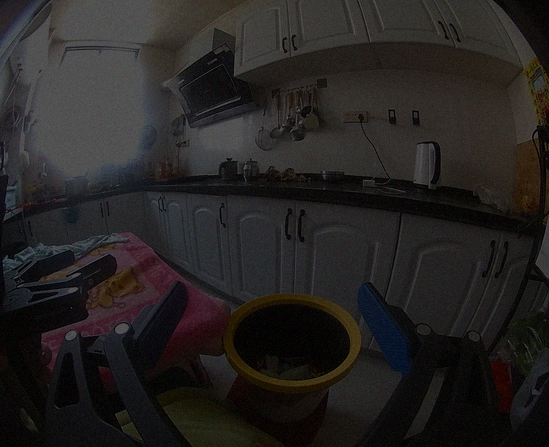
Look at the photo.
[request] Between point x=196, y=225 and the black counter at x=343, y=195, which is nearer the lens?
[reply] black counter at x=343, y=195
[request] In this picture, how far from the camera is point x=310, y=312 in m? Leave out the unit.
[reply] 0.48
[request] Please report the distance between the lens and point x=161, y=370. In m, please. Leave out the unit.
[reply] 0.25
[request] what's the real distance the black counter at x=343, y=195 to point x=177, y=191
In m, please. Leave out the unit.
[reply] 1.10
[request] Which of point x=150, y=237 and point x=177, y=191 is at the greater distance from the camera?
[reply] point x=150, y=237
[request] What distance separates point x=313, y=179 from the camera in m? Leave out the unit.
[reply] 1.26
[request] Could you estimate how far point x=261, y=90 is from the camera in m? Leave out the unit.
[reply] 1.38
